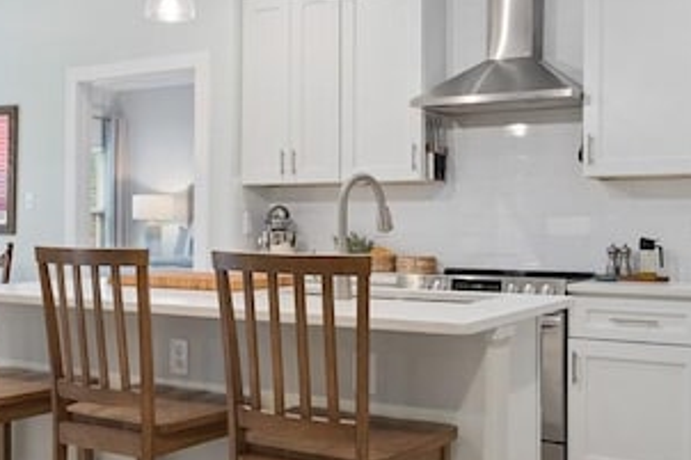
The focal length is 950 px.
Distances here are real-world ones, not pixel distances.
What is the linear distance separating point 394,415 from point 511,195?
8.77 ft

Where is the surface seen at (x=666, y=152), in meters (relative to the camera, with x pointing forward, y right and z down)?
(4.44, 1.42, -0.35)

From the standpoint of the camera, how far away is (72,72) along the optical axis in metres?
6.05

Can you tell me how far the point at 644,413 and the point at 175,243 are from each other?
5.63 metres

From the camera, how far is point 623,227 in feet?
15.9

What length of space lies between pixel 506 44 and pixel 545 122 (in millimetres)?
445

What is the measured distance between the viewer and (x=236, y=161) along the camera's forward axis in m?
5.52

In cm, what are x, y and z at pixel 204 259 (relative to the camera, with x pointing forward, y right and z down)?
(544, -82, 17)

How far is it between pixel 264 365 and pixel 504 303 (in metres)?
0.73

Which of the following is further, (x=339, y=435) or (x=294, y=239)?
(x=294, y=239)

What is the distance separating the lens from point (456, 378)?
8.42 feet

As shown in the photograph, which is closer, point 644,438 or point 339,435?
point 339,435

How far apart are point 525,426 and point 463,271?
216 cm

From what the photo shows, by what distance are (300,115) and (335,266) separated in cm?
327

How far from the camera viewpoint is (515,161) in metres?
5.09

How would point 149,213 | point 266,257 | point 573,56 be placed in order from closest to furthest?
point 266,257
point 573,56
point 149,213

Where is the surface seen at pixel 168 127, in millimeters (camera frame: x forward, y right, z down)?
(8980, -1708, -993)

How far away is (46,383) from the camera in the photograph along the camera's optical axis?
2975 mm

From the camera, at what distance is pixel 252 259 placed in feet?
7.22

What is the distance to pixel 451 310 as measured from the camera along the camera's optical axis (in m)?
2.65

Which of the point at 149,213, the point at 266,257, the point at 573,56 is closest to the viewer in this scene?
the point at 266,257

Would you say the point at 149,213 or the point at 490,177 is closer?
the point at 490,177

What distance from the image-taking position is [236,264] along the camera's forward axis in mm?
2242
